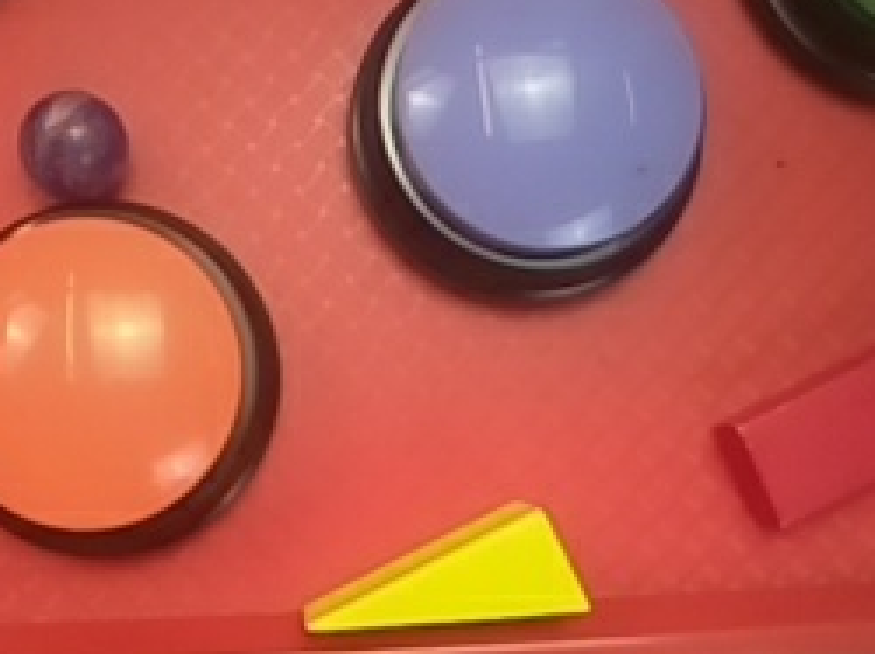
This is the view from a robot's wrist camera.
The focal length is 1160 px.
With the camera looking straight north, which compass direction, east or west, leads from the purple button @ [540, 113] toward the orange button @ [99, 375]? west
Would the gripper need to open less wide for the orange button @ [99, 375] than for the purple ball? no
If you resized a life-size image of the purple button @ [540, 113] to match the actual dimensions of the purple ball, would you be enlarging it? no
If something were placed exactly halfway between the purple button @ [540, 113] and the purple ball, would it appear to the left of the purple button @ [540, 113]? yes
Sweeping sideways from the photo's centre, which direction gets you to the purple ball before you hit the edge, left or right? left
